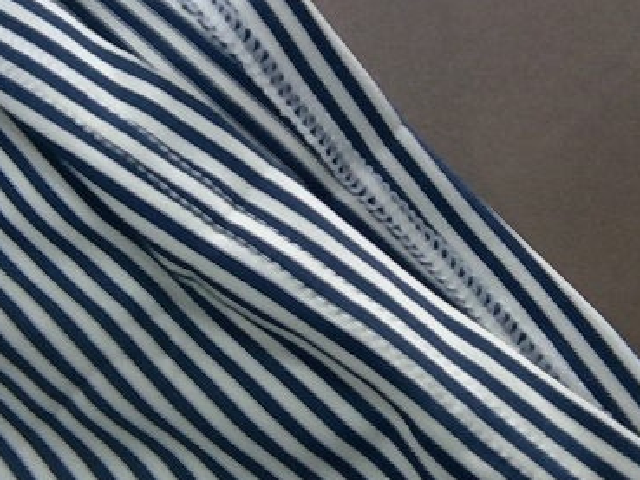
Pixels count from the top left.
Say the depth of point 498,106.
Answer: The depth is 7.4 inches.
Estimate the distance between the camera and point 68,203.
Answer: Maybe 6.9 inches.
how far between point 68,203 and point 290,331
Answer: Straight line: 2.3 inches.
Give the depth of point 330,44 relative to the camera.
Answer: It's 7.1 inches away.
how far away is point 290,331 from the camera in this shot
Answer: 6.4 inches.
How far back from the lens is point 283,82?
Answer: It's 7.0 inches away.
Give the depth of point 182,106 relative to the camera.
Answer: It's roughly 6.9 inches from the lens.
